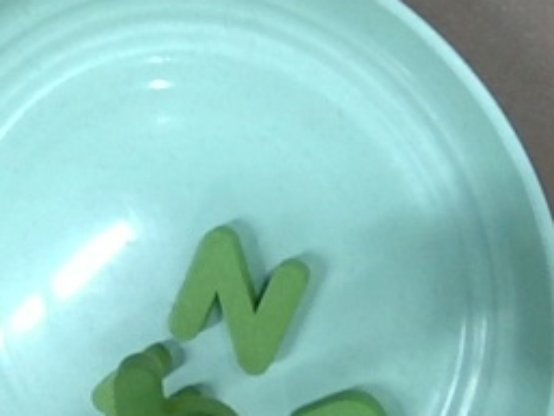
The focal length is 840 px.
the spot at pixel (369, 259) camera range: 0.218 meters
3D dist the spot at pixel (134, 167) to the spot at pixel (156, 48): 0.033 meters
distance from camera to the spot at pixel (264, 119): 0.218 meters
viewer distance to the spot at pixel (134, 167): 0.227 meters
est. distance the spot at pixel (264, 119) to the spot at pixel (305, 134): 0.012 meters
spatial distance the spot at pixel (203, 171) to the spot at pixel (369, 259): 0.050 meters
